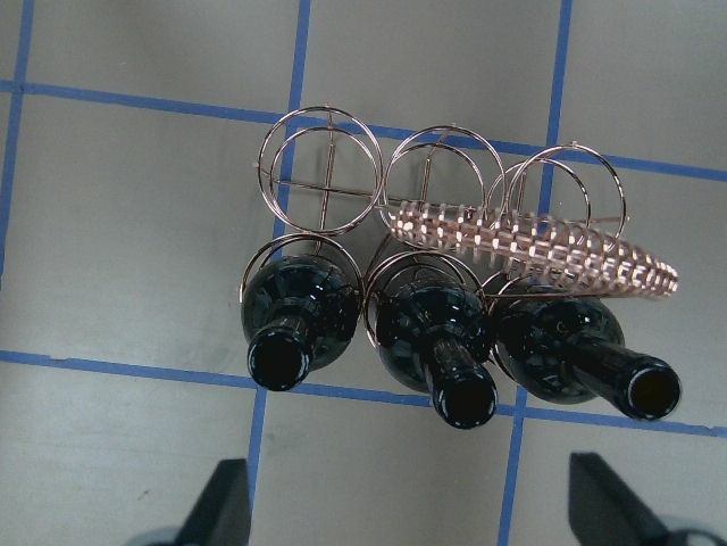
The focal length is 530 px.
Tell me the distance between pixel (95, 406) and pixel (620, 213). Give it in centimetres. 50.9 centimetres
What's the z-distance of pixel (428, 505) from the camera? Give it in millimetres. 484 millimetres
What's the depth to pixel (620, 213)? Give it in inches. 19.0 inches
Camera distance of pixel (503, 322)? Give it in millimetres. 352 millimetres
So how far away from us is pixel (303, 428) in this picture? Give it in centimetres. 47.8 centimetres
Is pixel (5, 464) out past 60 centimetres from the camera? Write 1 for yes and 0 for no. 0
